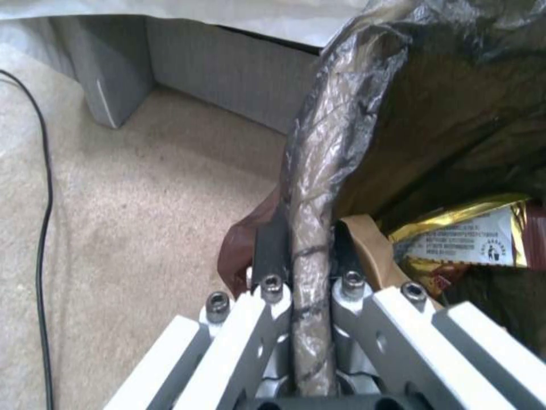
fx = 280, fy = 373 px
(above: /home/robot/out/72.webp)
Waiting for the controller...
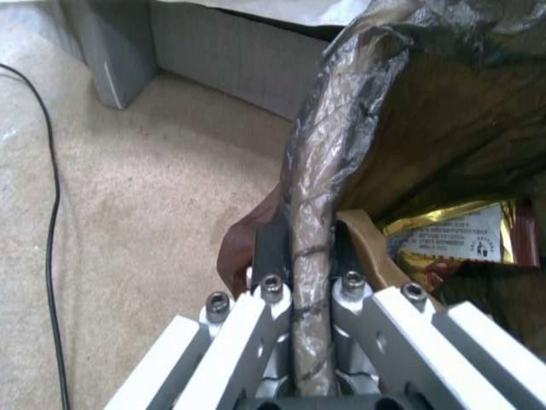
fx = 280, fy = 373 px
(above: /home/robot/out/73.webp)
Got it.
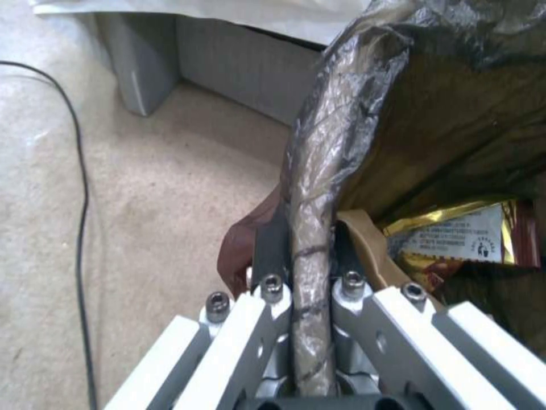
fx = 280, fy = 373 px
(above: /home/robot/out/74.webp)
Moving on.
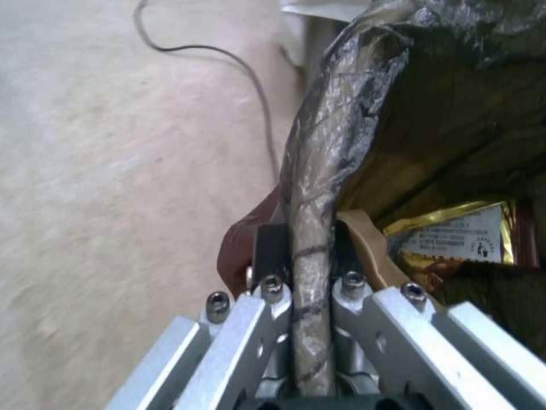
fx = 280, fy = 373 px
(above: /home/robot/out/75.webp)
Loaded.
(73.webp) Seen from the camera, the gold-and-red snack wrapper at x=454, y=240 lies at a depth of 190 mm.
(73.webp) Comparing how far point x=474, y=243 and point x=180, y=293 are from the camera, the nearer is point x=474, y=243.
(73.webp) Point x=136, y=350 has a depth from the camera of 384 mm.
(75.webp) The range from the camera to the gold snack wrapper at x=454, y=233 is 186 mm.
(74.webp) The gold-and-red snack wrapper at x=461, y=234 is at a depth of 191 mm.
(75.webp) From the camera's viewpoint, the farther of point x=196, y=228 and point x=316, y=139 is point x=196, y=228.
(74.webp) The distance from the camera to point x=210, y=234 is 509 mm.
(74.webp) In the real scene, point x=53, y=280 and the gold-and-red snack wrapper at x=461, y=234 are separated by 525 mm, point to point.
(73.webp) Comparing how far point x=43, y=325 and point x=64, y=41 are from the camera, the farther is point x=64, y=41.
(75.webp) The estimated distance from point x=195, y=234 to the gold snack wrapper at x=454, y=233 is 389 mm.
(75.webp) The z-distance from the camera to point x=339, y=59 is 114 mm.
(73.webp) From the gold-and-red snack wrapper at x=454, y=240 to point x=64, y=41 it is 672 mm.
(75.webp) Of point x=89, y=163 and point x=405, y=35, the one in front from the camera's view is point x=405, y=35.
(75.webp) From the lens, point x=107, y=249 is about 438 mm away.
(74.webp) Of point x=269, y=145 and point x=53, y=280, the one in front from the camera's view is point x=53, y=280.
